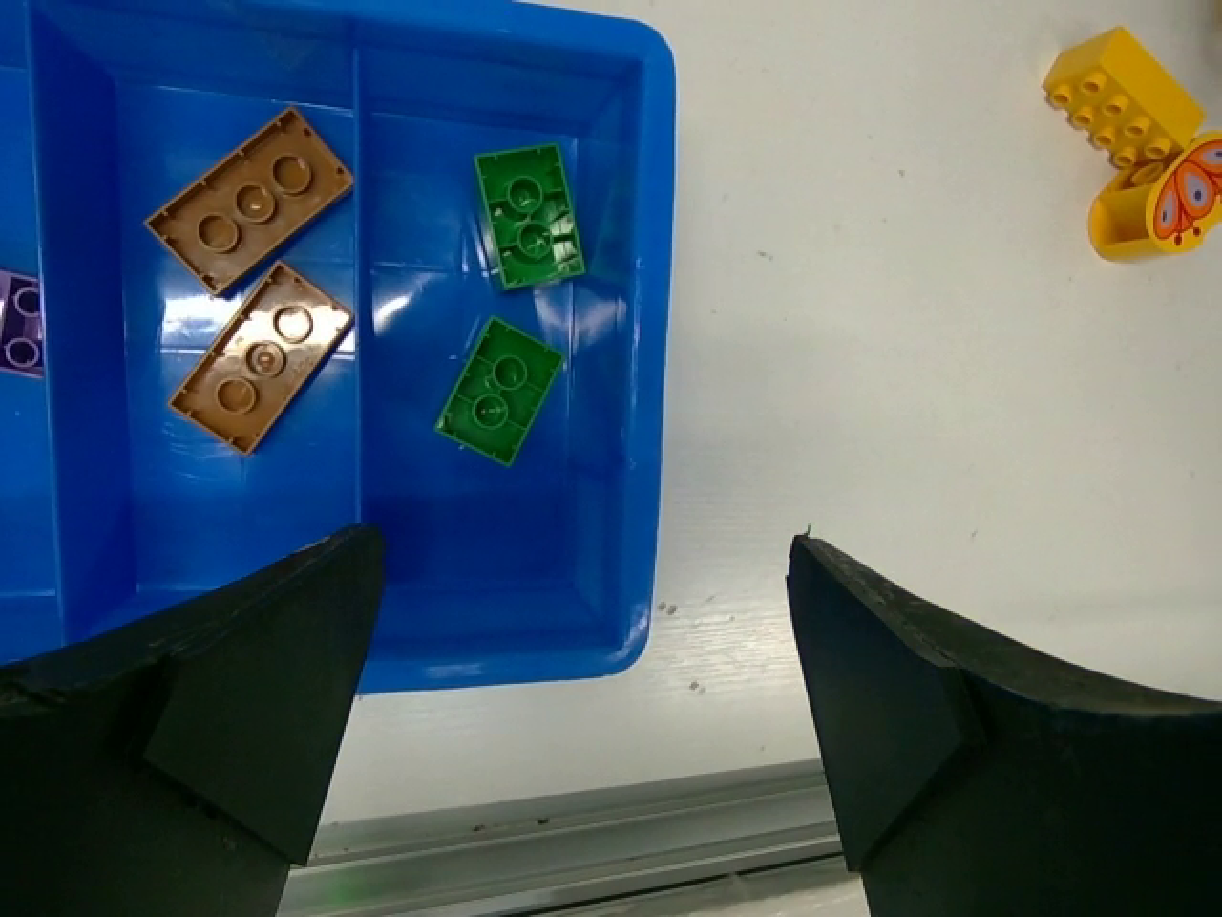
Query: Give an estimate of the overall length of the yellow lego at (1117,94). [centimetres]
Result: 6.9 centimetres
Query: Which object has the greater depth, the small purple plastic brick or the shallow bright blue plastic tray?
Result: the shallow bright blue plastic tray
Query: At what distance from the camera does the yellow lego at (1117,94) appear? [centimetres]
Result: 33.2 centimetres
